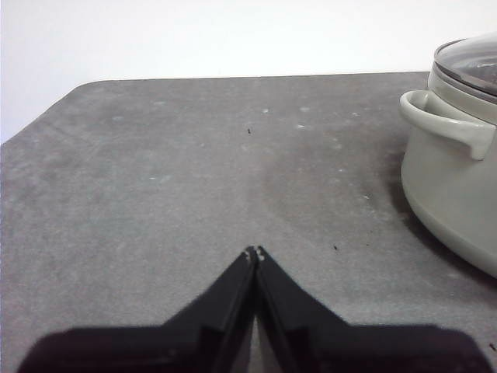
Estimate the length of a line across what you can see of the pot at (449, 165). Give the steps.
True size ≈ 18.1 cm
Edge pixels: (448, 43), (448, 246)
Apparent size = 246 − 43 = 203 px
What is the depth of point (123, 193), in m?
0.380
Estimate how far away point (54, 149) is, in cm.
47.2
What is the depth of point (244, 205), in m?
0.359
